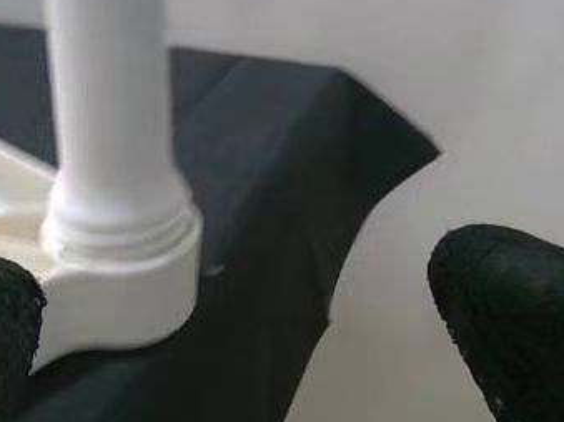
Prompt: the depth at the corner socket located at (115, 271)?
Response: 0.236 metres

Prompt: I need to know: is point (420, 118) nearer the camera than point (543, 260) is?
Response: nope

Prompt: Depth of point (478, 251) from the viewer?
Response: 0.097 metres

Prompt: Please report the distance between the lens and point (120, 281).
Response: 0.237 metres

